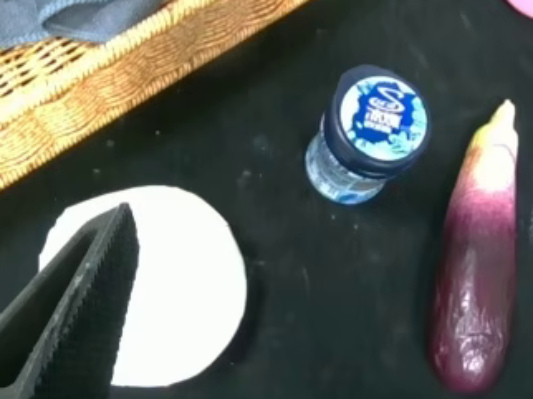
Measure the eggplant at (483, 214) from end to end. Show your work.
Actual span: about 16.0 cm
Edges: (462, 391), (496, 112)
Apparent span = sqrt((496 - 462)^2 + (391 - 112)^2) = 281 px
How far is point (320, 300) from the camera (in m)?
0.30
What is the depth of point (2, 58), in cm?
29.3
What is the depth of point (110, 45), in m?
0.24
